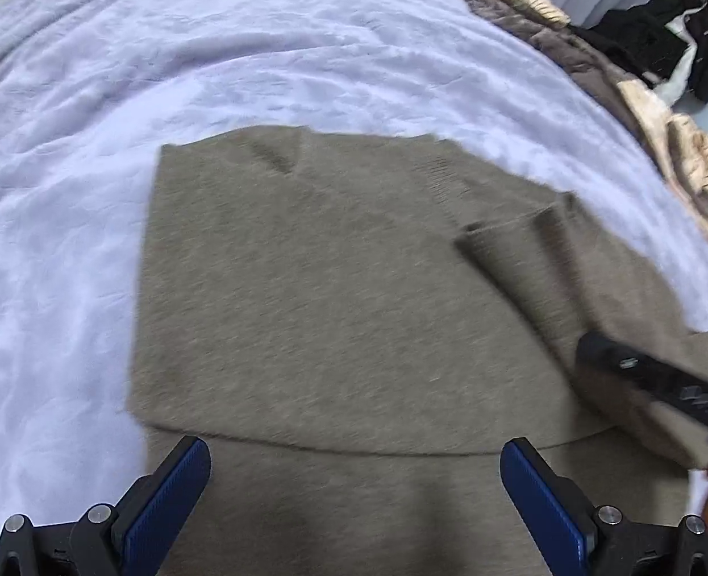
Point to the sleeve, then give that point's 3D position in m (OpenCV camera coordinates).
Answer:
(538, 280), at (0.113, -0.008, 0.196)

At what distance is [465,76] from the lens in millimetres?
300

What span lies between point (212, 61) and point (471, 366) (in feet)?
1.084

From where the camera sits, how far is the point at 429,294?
188 millimetres

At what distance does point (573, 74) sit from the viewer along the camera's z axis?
43.7cm

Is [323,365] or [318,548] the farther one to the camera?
[323,365]

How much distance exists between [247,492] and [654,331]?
332 millimetres

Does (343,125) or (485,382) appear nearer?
(485,382)

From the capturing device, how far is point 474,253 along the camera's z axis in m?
0.204

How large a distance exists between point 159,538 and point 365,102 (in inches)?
11.50

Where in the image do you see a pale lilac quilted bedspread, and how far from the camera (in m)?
(179, 64), 0.256 m

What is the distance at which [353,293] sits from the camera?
0.179 metres

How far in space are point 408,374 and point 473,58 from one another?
42.4cm

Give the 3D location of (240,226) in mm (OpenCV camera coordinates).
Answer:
(-59, -34, 178)

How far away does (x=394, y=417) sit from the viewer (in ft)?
0.503

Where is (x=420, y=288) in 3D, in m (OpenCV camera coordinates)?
(0.036, 0.000, 0.189)

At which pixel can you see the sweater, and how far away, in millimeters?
[323,303], 173 millimeters

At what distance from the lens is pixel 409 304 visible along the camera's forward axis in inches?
7.22

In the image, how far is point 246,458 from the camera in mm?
132

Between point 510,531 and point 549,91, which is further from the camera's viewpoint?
point 549,91
